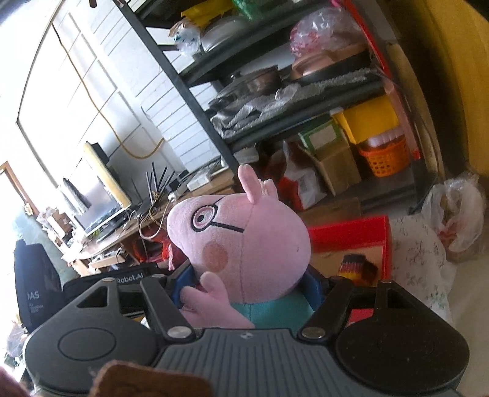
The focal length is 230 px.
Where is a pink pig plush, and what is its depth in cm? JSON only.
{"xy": [247, 245], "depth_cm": 10.4}
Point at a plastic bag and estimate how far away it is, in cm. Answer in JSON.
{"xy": [330, 29], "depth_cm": 39.7}
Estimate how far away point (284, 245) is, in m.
0.10
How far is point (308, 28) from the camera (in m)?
0.41
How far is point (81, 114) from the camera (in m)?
1.12
